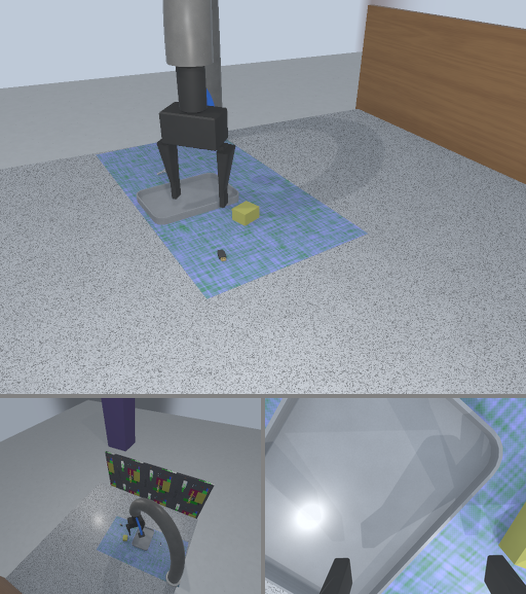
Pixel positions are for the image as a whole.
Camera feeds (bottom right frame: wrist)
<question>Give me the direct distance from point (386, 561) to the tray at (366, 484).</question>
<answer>6.2 centimetres</answer>
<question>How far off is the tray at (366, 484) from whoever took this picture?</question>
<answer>14.4 centimetres</answer>
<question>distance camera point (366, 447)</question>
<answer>13.7 centimetres</answer>
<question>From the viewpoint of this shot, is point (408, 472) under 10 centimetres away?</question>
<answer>no</answer>
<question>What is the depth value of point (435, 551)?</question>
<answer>16.3 centimetres</answer>
